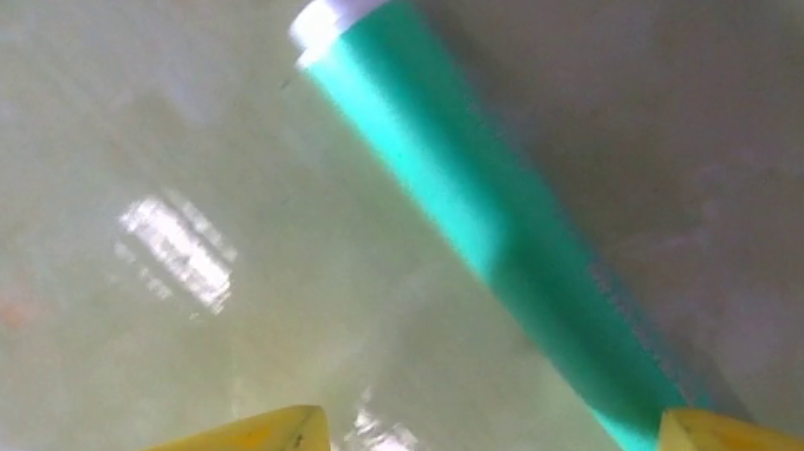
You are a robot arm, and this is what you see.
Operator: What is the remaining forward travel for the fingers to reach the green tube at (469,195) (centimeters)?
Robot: 0.7
